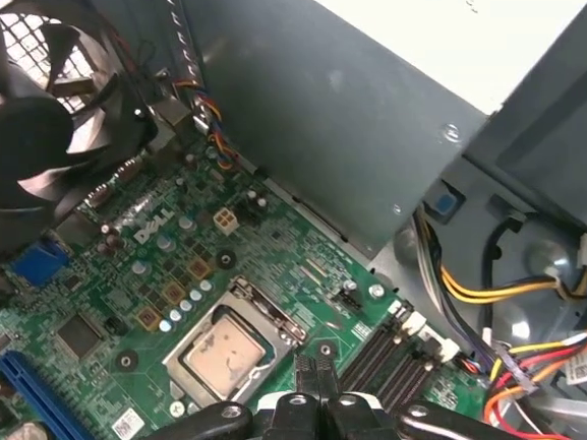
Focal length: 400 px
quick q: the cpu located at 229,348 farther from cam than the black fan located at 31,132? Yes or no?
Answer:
Yes
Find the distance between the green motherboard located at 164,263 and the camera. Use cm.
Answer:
It's about 22.9 centimeters away.
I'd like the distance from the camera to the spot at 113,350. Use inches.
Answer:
About 8.4 inches from the camera.
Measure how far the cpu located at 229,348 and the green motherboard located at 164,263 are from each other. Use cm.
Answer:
6.1 centimeters
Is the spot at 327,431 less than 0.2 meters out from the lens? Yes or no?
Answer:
Yes
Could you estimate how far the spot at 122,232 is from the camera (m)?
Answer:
That's 0.236 meters.
